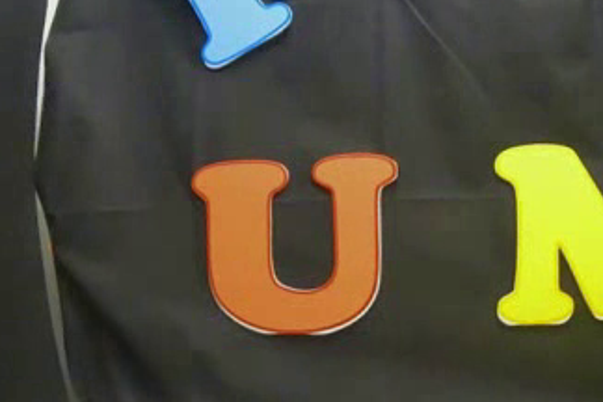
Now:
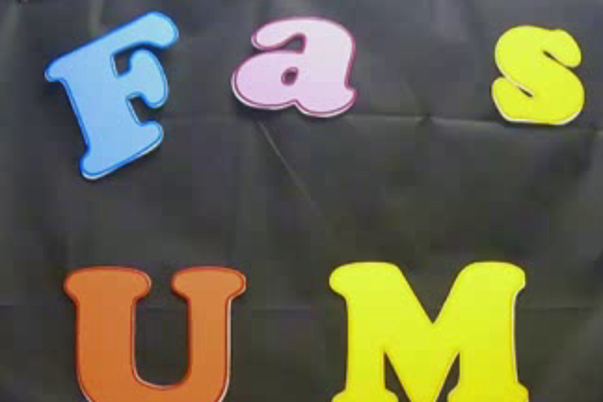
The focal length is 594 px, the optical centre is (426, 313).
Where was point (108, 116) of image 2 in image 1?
[229, 1]
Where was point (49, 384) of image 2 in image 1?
[178, 293]
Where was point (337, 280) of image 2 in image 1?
[504, 164]
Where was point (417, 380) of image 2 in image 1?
[596, 281]
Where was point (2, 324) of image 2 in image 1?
[125, 231]
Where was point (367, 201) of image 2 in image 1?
[535, 77]
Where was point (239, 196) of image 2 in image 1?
[385, 75]
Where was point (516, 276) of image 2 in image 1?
out of view
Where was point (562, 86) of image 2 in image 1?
out of view
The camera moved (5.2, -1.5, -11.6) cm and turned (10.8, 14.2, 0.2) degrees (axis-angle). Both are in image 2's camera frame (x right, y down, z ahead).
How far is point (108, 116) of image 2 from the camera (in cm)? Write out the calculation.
In image 1: (229, 1)
Lens distortion: too large to triangulate
Depth: about 91.5 cm
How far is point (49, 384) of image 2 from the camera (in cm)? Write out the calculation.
In image 1: (178, 293)
Lens distortion: too large to triangulate
Depth: about 86.9 cm
